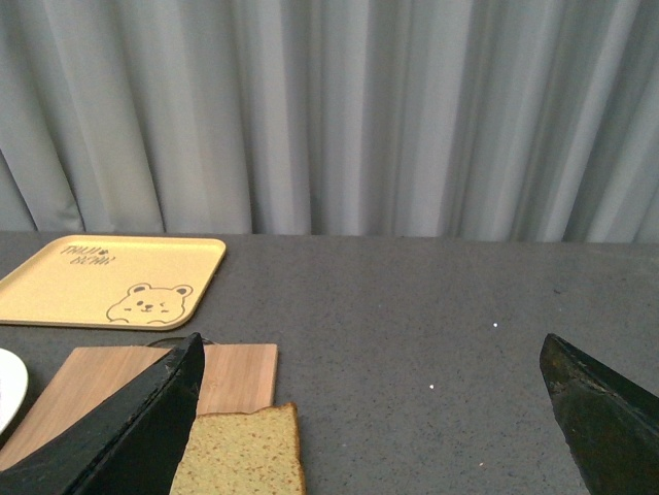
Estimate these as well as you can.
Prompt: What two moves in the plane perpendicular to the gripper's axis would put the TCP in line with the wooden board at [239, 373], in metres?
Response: left: 0.108 m, down: 0.269 m

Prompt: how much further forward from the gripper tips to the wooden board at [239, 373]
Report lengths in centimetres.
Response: around 24.5 cm

